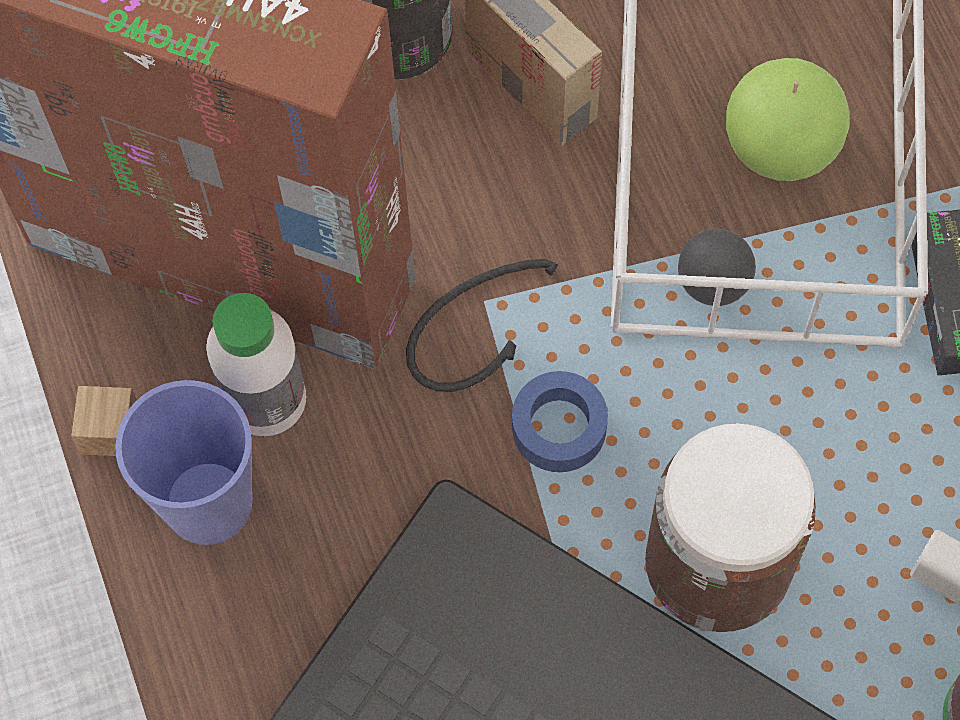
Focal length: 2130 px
How far does the point at <484, 529> sit from the box at <215, 154>? -> 10.3 inches
What depth would a depth sensor at the camera report for the box at <215, 154>? -> 39.3 inches
How much is the distance from the point at <501, 637> to the point at <669, 525>? -> 5.1 inches
Distance from the point at <931, 685> to the point at <566, 375>? -> 9.9 inches
Tell me if the point at <566, 375> is beyond 110 inches from the camera. (Y/N) -> N
Say the depth of the point at <501, 637>. -> 43.8 inches
Find the depth of the point at <484, 529>. -> 44.6 inches
